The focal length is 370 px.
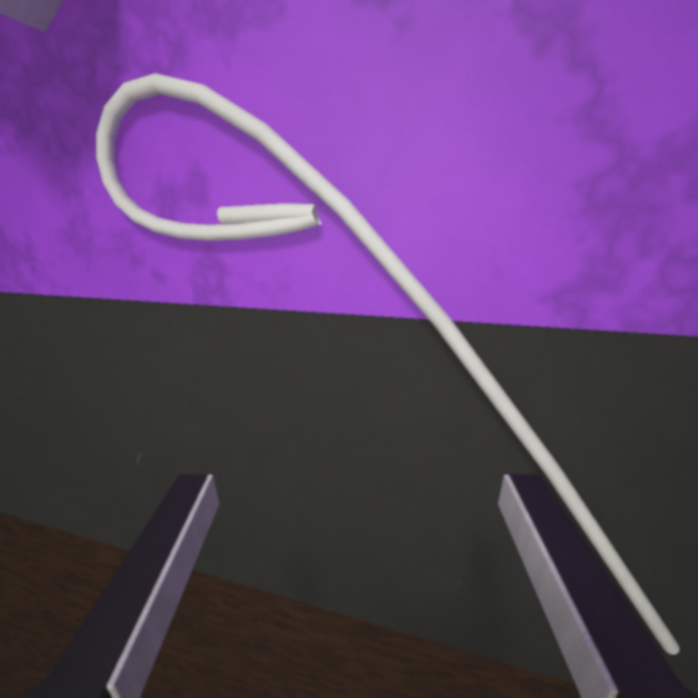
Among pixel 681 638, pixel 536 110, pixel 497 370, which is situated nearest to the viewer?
pixel 536 110

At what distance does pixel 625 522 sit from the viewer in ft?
0.473

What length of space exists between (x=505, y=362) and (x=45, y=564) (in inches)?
100.24

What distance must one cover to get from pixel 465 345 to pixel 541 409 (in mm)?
38

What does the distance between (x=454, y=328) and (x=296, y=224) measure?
0.065m

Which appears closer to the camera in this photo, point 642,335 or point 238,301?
point 642,335

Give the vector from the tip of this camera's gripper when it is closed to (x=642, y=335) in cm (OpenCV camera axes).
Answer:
(9.2, -3.8, 3.1)

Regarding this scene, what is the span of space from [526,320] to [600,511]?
0.084 meters

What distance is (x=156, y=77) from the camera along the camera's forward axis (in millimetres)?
123

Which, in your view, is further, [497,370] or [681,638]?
[681,638]

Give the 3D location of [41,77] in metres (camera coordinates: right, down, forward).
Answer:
(-0.114, -0.100, 0.138)

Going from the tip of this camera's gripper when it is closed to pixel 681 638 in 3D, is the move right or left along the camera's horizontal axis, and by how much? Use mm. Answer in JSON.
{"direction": "right", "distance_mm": 137}

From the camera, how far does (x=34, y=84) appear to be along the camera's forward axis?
0.140m

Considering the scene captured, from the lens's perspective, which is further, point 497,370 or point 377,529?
point 377,529

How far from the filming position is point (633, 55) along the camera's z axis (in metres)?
0.097

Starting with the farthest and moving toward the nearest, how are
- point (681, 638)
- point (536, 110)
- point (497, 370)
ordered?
point (681, 638)
point (497, 370)
point (536, 110)

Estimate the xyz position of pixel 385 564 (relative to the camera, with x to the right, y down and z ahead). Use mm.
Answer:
(18, 105, 183)

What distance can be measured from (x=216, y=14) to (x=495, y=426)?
0.552 feet

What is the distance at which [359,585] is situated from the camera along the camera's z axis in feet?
0.633

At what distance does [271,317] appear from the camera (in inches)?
5.93

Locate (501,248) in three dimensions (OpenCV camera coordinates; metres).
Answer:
(0.049, -0.032, 0.121)

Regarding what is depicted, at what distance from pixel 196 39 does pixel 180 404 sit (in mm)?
143

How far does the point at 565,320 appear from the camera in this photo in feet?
0.406

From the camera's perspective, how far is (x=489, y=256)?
0.122m

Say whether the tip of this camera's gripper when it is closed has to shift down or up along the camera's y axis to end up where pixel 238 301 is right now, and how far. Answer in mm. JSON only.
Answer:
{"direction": "up", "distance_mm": 53}

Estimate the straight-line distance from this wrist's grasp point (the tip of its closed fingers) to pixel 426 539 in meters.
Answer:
0.103

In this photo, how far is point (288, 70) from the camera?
11.8cm
